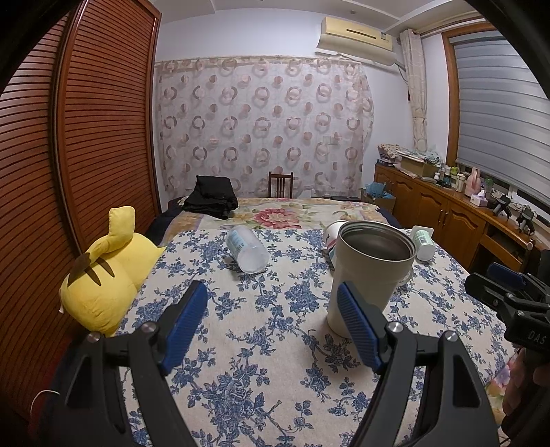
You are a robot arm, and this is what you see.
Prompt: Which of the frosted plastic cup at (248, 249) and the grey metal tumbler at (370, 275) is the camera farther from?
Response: The frosted plastic cup.

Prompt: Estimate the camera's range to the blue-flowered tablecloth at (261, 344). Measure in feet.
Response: Around 0.8 ft.

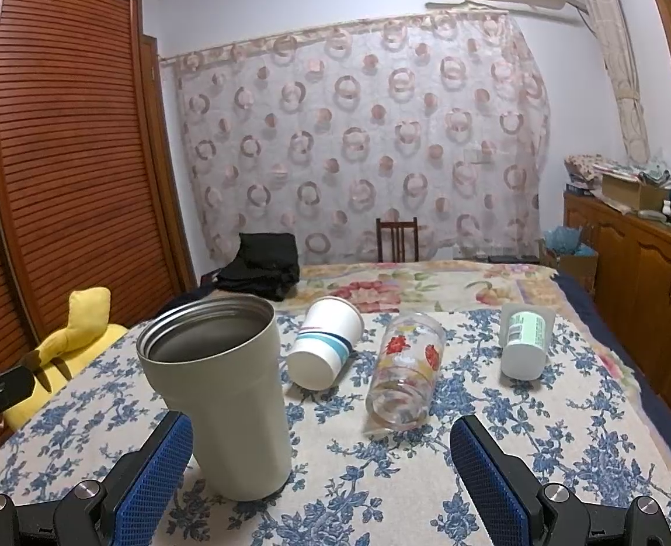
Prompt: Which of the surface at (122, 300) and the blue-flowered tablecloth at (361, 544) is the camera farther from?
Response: The surface at (122, 300).

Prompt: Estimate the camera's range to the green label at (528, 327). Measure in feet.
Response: Around 1.1 ft.

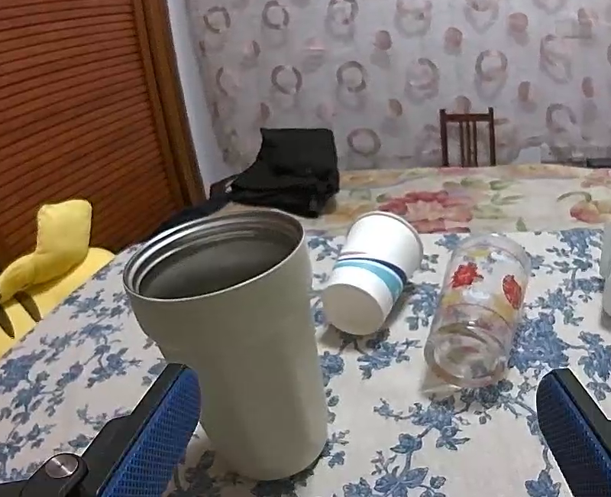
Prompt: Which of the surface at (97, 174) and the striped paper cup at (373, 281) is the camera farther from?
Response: The surface at (97, 174).

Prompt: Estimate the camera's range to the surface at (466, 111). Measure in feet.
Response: Around 6.5 ft.

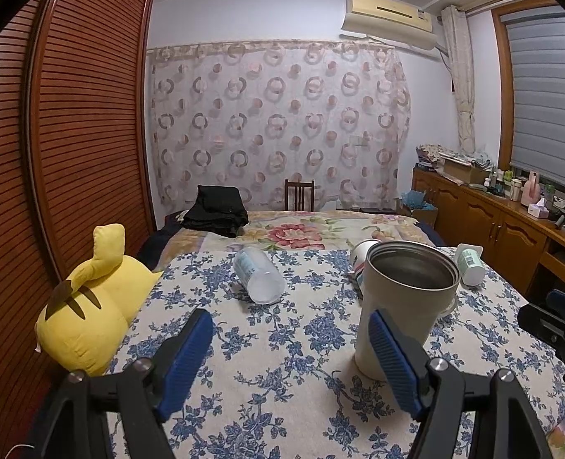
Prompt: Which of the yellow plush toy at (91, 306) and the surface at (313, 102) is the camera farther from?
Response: The surface at (313, 102).

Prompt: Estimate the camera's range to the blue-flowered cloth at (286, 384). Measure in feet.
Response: Around 0.7 ft.

